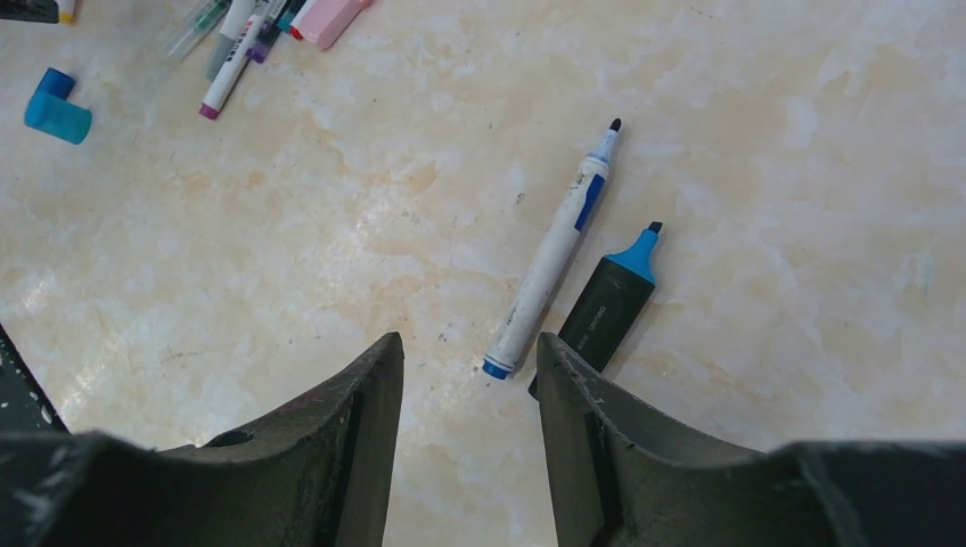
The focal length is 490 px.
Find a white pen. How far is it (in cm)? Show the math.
Pixel: (514, 335)
Edge pixels: (493, 376), (620, 122)
Size in the image = √((620 − 493)² + (376 − 122)²) = 284 px
True size ≈ 13.9 cm
Distance from the camera = focal length × true size / size in the image = 490 × 13.9 / 284 = 24.0 cm
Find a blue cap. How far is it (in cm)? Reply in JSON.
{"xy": [491, 369], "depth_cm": 23.7}
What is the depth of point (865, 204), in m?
0.214
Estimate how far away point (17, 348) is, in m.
0.343
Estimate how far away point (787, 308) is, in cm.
21.7
